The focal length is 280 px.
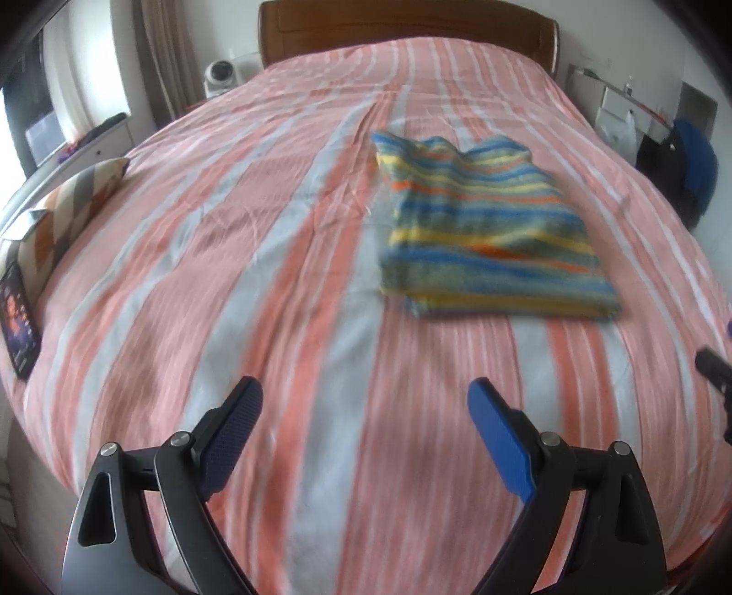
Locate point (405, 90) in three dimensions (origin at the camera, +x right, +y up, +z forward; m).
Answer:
(0.115, 0.579, 0.604)

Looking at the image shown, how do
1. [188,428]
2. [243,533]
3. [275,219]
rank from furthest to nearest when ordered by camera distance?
[275,219]
[188,428]
[243,533]

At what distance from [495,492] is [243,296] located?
19.1 centimetres

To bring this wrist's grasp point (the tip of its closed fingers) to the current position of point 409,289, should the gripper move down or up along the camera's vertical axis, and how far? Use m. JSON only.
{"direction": "up", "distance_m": 0.043}

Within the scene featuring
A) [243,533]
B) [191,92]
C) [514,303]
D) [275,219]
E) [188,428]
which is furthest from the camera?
[191,92]

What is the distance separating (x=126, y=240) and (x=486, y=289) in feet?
1.184

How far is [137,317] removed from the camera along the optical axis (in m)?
0.171

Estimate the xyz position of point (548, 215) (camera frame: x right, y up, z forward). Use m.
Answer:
(0.152, 0.072, 0.187)

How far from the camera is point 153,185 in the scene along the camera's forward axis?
0.313 m

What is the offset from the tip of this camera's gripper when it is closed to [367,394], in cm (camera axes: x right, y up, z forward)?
(0.3, -1.1, 0.8)

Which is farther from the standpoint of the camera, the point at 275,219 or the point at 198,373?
the point at 275,219

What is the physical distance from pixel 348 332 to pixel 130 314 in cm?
18.1

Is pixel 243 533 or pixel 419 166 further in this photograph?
pixel 419 166

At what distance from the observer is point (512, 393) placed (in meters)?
0.134

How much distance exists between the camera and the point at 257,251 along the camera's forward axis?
0.206 meters

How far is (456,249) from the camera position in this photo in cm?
17.1

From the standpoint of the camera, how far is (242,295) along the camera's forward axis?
18.0 centimetres

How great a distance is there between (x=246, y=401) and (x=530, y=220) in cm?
22.2

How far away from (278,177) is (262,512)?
30.0 centimetres

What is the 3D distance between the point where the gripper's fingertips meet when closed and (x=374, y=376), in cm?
1.6

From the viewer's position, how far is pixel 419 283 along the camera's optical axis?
16.2cm

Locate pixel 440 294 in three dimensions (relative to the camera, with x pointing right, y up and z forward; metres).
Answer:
(0.046, 0.006, 0.163)

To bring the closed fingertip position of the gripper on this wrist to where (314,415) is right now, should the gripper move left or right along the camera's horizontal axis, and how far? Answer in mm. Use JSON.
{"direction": "left", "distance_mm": 24}

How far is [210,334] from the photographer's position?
0.531 feet

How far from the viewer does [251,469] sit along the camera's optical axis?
0.385 ft

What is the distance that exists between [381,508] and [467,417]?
62mm
